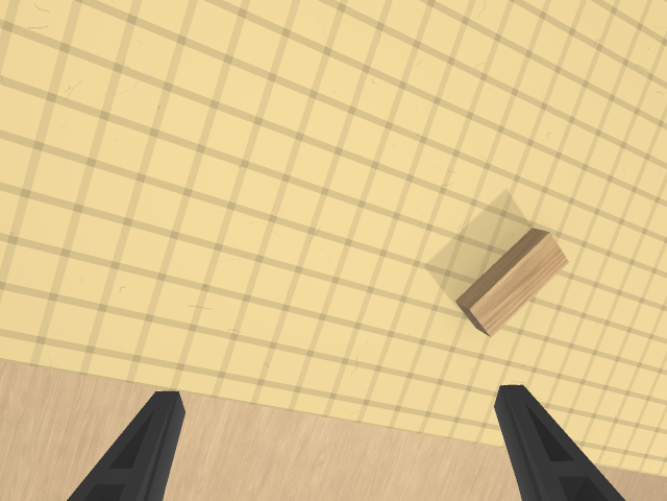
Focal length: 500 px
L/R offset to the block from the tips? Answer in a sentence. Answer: The TCP must translate sideways to align with the block, by 3.0 in right.
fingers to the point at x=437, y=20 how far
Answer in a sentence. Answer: The gap between the jaw tips and the point at x=437, y=20 is about 6.1 in.
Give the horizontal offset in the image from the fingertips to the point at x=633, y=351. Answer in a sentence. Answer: The off-center distance of the point at x=633, y=351 from the gripper centerline is 6.2 in right.
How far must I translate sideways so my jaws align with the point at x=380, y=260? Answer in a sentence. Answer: To be in line with the point at x=380, y=260, the fingertips should slide 0.8 in right.
